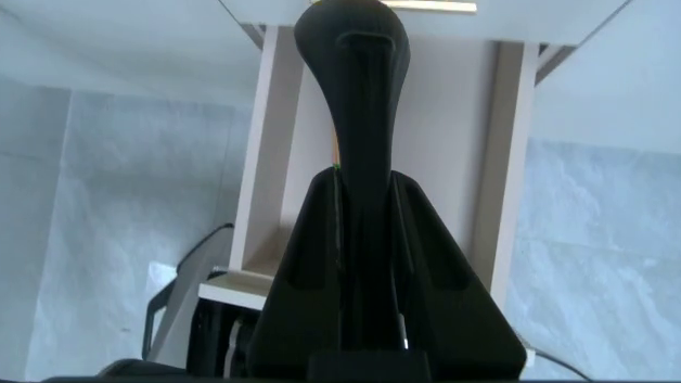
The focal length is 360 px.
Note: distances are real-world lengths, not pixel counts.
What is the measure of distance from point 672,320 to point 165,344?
1187mm

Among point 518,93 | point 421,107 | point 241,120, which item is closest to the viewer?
point 518,93

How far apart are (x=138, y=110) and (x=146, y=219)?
0.35 meters

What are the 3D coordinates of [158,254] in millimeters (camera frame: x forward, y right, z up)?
(1111, -578, -201)

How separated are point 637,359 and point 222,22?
1137 millimetres

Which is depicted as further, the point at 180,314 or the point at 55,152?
the point at 55,152

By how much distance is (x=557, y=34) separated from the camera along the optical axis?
0.35 m

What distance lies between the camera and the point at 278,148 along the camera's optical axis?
0.56 metres

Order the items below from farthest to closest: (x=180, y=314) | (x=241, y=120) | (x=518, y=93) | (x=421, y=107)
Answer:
1. (x=241, y=120)
2. (x=180, y=314)
3. (x=421, y=107)
4. (x=518, y=93)

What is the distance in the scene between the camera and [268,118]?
501 millimetres

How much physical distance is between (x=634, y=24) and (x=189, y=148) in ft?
3.54

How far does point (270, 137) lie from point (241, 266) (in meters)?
0.19

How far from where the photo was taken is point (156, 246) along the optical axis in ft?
3.65

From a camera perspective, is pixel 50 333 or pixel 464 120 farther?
pixel 50 333

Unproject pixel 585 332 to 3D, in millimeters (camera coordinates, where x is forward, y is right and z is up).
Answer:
(866, 604, -349)

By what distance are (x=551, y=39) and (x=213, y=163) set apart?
95.6 cm

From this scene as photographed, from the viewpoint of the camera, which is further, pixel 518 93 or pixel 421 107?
pixel 421 107

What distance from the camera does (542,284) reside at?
87.6 cm

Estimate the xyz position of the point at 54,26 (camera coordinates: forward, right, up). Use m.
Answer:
(0.478, -0.394, 0.228)

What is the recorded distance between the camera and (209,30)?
1.395ft

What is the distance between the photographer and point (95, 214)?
1.14 meters

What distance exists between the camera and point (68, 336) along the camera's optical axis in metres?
1.16

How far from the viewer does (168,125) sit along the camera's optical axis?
110.4 centimetres
